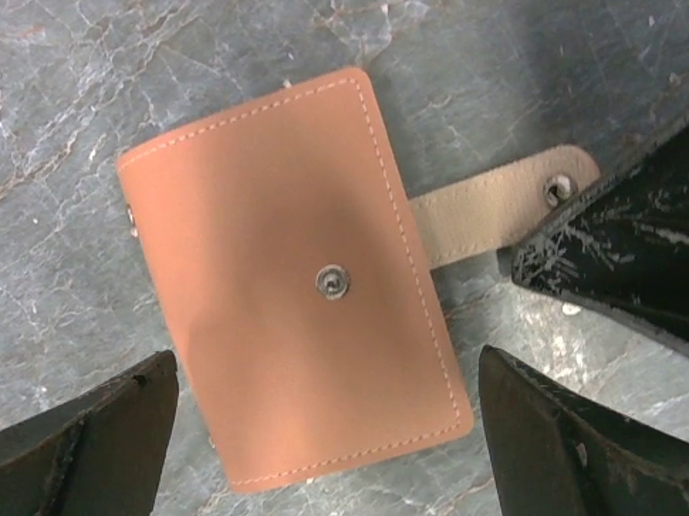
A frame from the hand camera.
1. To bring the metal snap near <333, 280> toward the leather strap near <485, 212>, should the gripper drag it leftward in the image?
no
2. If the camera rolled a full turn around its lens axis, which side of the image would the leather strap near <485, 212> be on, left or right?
right
